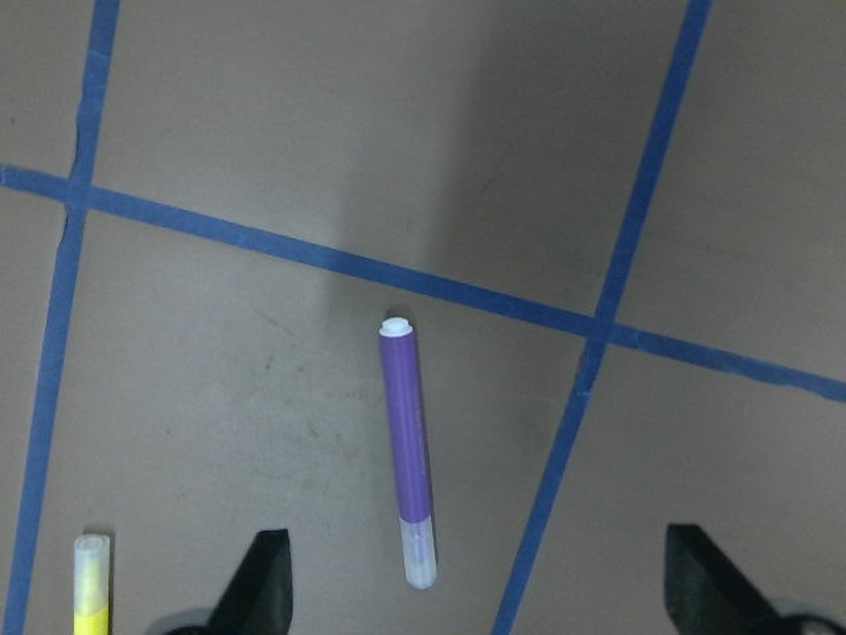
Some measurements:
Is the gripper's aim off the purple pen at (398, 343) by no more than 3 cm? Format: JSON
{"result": false}
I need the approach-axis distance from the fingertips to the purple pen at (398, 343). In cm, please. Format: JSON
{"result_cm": 12.0}
